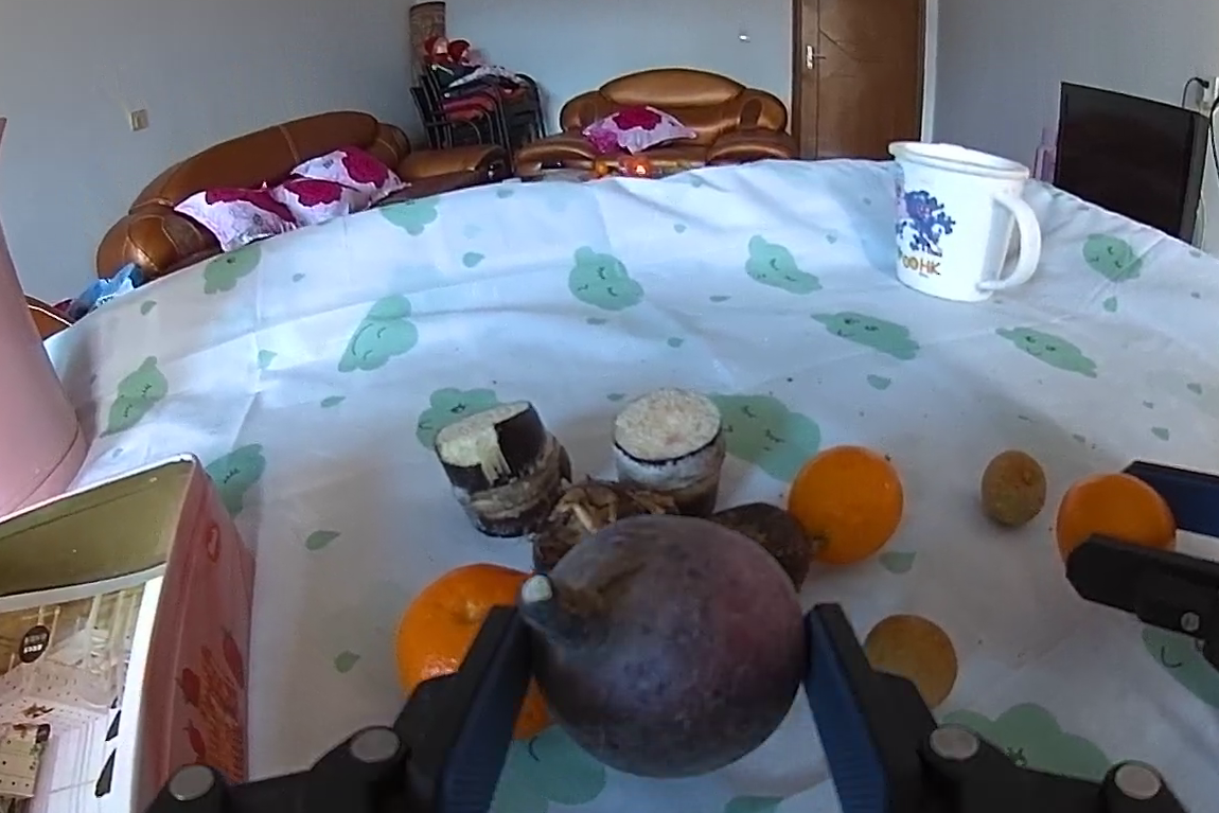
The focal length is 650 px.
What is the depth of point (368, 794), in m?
0.065
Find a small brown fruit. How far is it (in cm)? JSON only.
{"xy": [1014, 482], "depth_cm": 20.5}
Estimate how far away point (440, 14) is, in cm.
356.9
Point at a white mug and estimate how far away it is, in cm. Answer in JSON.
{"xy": [961, 206], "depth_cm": 35.8}
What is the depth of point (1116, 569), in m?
0.131
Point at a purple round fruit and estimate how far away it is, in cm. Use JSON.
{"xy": [668, 626], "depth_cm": 9.9}
